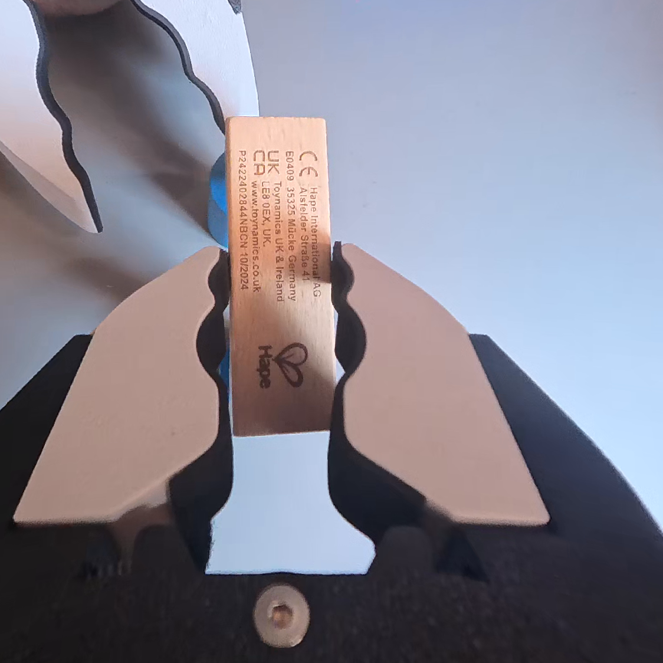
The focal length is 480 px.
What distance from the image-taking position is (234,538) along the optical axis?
8.83 inches

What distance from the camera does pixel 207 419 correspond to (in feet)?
0.250

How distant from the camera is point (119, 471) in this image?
0.223 ft

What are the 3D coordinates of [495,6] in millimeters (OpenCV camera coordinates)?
(90, -182, 258)

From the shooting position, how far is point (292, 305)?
133 mm

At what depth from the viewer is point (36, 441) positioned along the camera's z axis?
2.78 inches

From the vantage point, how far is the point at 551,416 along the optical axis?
0.083m

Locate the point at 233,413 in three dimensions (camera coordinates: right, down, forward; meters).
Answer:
(-0.027, 0.021, 0.130)

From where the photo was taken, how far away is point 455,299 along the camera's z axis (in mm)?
252

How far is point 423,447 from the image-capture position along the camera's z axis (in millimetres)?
76

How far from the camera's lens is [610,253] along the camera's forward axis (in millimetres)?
275
